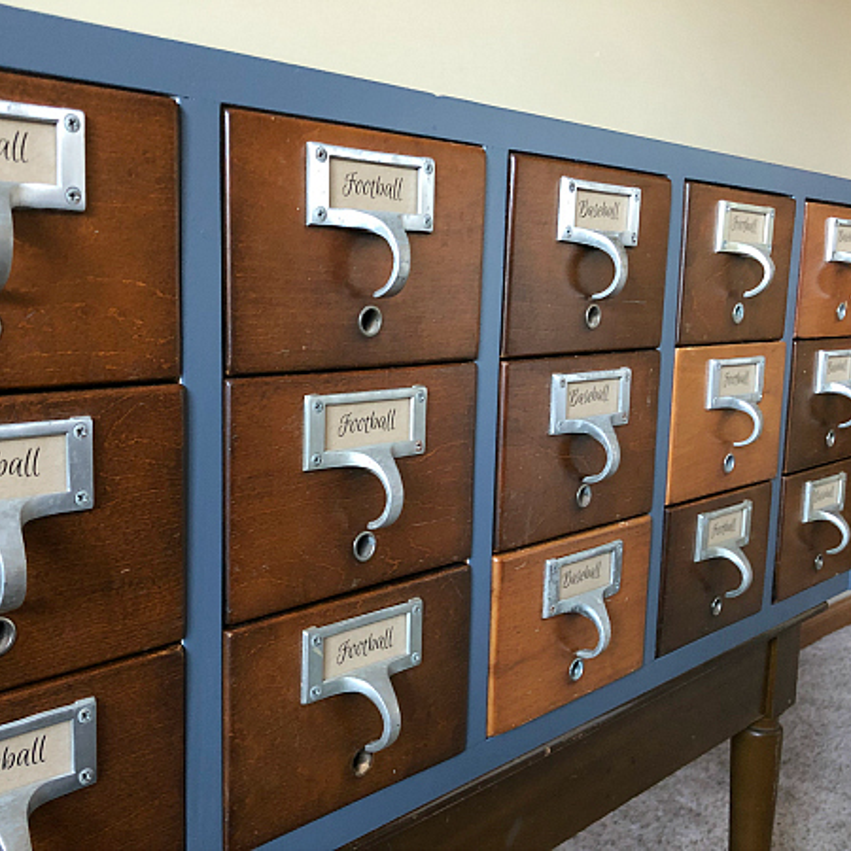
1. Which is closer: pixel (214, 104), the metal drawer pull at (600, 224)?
Pixel (214, 104)
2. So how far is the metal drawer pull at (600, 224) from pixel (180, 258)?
27.8 cm
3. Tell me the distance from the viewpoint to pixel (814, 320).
97.4 cm
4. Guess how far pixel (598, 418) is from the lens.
78.0 cm
